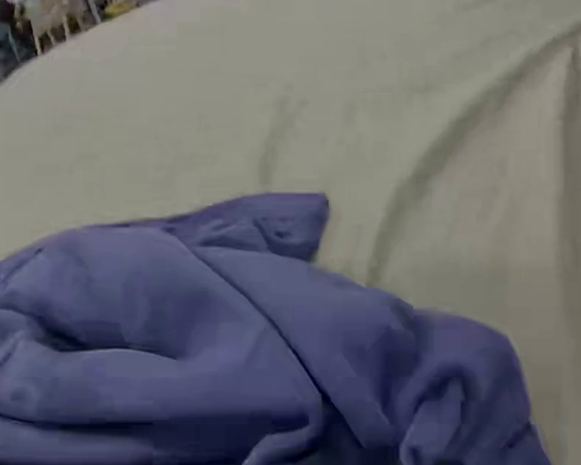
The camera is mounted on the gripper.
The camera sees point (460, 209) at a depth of 205 millimeters.
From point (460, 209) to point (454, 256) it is 33 millimeters.
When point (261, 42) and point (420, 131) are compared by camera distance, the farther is point (261, 42).
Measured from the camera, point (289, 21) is 529 millimeters away.
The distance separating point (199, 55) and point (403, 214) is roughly 429 millimeters.
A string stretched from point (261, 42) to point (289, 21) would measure 72 millimeters.
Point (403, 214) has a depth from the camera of 215 millimeters.
